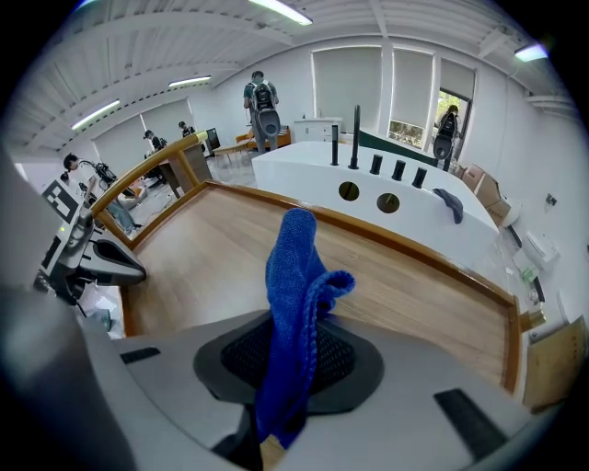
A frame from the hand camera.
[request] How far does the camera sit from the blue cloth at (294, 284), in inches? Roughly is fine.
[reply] 4
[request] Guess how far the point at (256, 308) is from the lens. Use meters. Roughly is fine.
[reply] 0.12
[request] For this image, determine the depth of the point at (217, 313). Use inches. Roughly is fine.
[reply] 5
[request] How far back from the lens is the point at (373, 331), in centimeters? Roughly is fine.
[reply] 6
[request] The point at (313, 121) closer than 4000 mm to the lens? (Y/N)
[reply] Y
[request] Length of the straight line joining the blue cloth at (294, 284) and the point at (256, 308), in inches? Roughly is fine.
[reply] 2
